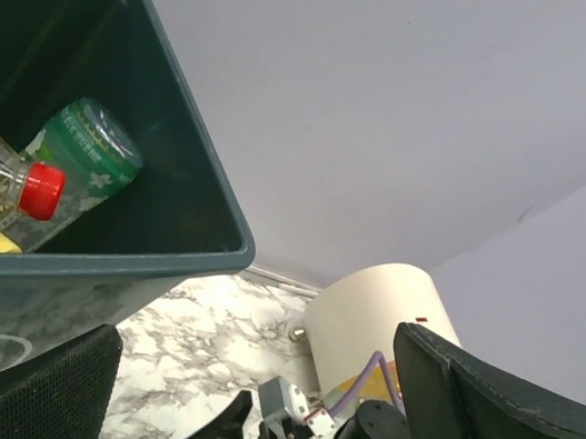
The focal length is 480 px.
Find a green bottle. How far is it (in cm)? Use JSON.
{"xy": [82, 143], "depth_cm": 31.1}
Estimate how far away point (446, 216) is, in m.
0.913
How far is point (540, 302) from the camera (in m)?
0.936
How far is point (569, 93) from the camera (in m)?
0.687
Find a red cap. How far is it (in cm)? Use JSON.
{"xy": [43, 186], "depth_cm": 28.0}
